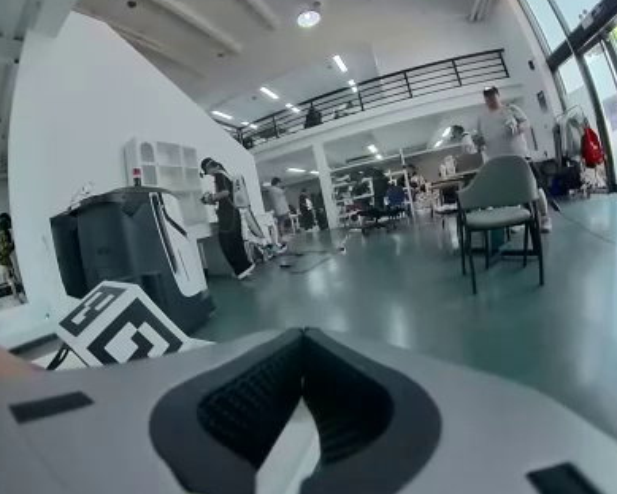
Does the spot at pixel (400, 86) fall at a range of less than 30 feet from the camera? Yep
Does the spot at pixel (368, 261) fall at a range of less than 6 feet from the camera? Nope
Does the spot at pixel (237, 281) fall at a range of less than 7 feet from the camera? Nope
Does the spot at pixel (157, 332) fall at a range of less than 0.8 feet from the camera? Yep
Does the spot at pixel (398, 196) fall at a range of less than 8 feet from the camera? Nope
